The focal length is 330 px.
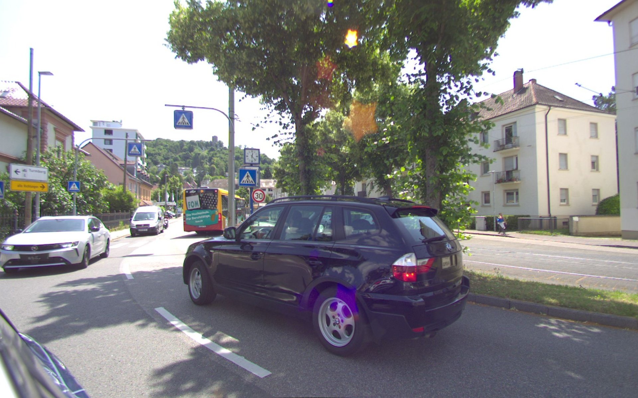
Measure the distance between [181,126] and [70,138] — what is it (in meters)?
19.3

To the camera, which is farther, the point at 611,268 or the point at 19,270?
the point at 611,268

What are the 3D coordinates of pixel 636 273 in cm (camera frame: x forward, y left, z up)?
(901, -877, -199)

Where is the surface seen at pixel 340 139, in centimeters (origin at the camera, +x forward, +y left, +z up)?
(2731, -219, 471)

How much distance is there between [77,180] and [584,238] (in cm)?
3271

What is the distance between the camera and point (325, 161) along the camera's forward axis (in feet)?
37.5

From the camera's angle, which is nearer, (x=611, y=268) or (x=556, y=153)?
(x=611, y=268)

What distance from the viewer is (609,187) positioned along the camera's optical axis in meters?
29.7

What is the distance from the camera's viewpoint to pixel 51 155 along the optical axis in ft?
72.9

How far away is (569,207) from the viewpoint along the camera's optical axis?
27997 millimetres

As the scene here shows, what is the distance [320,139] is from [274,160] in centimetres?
4460

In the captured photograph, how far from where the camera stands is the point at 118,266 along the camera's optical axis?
9.53m

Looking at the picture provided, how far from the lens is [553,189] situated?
27478 mm

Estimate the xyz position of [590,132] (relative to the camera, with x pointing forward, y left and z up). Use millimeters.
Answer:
(29264, -24403, 5640)

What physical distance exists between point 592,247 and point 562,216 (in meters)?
13.7

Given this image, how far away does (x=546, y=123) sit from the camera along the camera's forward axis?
2749 cm

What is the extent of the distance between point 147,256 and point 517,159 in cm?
2940

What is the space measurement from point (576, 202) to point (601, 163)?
190 inches

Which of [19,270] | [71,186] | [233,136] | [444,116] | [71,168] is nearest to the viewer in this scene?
[444,116]

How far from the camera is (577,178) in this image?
28415 millimetres

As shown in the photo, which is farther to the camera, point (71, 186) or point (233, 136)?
point (71, 186)

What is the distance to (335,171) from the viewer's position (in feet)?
37.8

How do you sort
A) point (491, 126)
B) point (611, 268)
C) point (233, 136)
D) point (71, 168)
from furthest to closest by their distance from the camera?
1. point (71, 168)
2. point (233, 136)
3. point (611, 268)
4. point (491, 126)
